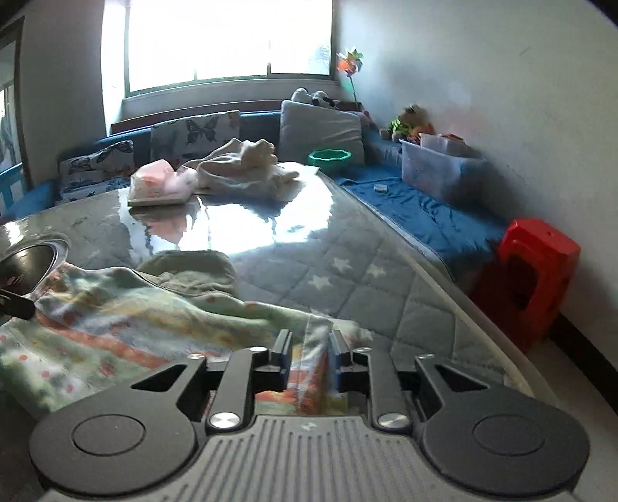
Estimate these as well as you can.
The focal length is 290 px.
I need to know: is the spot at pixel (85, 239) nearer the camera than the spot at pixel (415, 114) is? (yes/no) Yes.
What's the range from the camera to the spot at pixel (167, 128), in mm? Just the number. 1531
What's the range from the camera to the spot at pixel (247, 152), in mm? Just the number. 505
